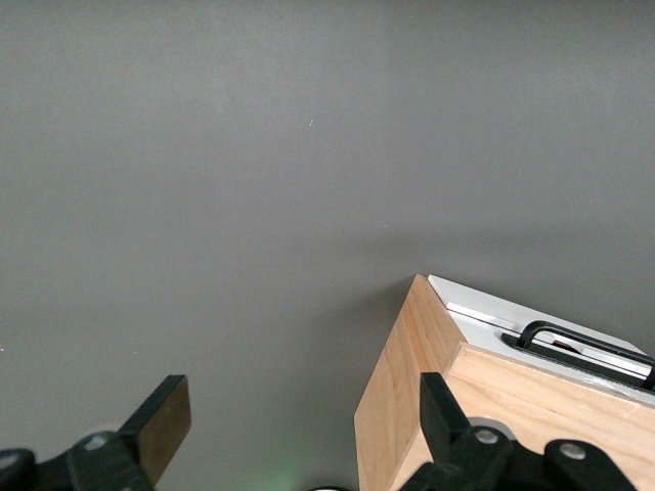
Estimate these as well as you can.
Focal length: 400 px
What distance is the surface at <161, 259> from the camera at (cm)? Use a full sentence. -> Relative to the camera, the surface at <161, 259> sits at a depth of 56.8 cm.
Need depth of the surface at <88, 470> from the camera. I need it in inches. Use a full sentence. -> The camera is separated from the surface at <88, 470> by 3.8 in.
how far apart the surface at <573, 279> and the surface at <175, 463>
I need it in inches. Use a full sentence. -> A straight line from the surface at <573, 279> to the surface at <175, 463> would be 27.6 in long.
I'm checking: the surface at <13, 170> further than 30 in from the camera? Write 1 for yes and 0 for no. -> 0
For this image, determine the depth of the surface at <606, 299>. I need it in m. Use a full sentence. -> From the lens, the surface at <606, 299> is about 0.578 m away.
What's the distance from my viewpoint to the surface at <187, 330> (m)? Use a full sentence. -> From the viewpoint of this photo, the surface at <187, 330> is 0.599 m away.
